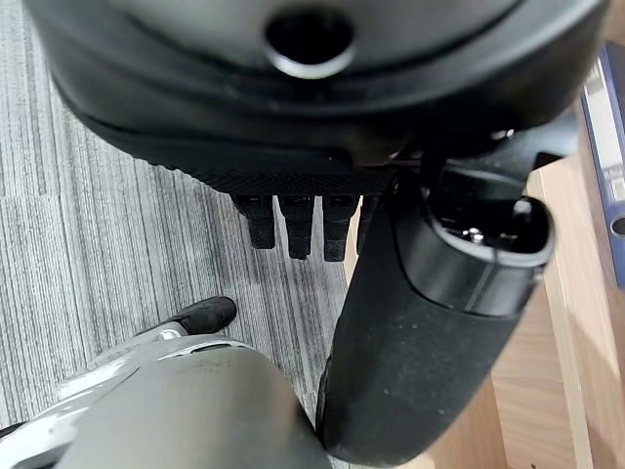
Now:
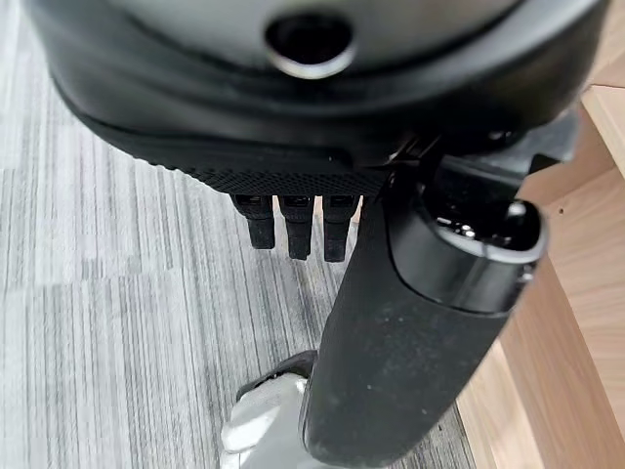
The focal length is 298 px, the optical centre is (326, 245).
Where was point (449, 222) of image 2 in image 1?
on the gripper
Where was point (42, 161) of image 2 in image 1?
out of view
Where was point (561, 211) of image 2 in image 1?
hidden
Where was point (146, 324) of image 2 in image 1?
[15, 259]
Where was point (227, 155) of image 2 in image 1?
on the gripper
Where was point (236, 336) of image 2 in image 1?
[132, 277]
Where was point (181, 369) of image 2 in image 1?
[62, 310]
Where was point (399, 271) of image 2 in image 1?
on the gripper
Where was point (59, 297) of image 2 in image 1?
out of view
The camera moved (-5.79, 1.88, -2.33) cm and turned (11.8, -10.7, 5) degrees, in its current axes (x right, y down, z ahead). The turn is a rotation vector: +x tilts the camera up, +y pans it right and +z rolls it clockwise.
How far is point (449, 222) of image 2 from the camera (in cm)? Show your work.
In image 1: it moves with the camera, so can't triangulate
Estimated depth ~ 5.6 cm
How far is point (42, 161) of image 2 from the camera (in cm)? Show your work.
In image 1: out of view, so can't triangulate
Estimated depth ~ 62.0 cm
